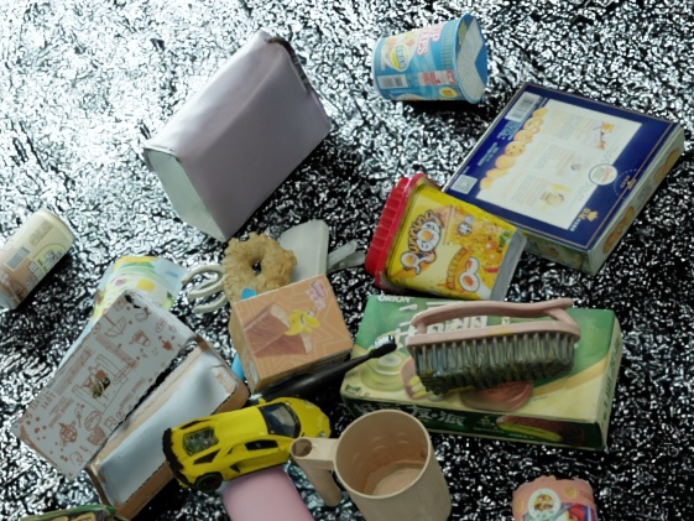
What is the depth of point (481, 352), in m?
0.950
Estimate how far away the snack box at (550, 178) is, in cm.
115.9
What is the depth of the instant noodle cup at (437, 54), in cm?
128.2
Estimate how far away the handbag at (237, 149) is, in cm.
127.0
